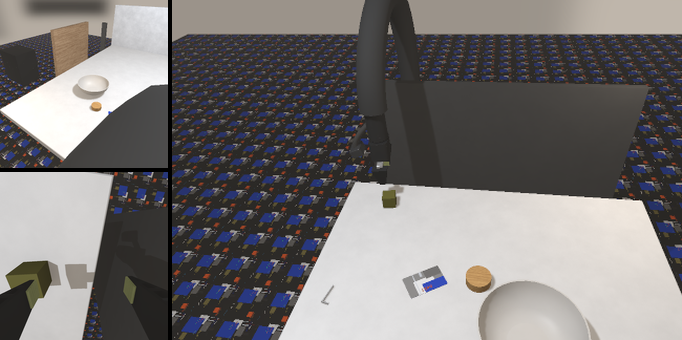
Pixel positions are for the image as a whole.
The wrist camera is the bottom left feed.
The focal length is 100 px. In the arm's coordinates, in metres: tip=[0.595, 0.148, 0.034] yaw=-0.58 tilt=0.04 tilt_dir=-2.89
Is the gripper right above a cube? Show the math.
Cube: pixel (31, 273)
Spot straight below the gripper: (82, 261)
Gap right in the picture ≈ -0.054 m
Gap up in the picture ≈ 0.003 m
Picture right, in the arm's axes = (cos(yaw), sin(yaw)) = (cos(-0.58), sin(-0.58)) = (0.836, -0.548)
Picture up, in the arm's axes = (-sin(yaw), cos(yaw)) = (0.548, 0.836)
Move = gap right × picture right + gap up × picture up = -0.054 × (0.836, -0.548) + 0.003 × (0.548, 0.836) = (-0.043, 0.032) m
Goal = tip + move = (0.595, 0.148) + (-0.043, 0.032) = (0.552, 0.180) m
Distance to move = √((-0.043)² + 0.032²) = 0.054 m
Lined up (within 0.02 m)? 0.054 ≥ 0.02, so no
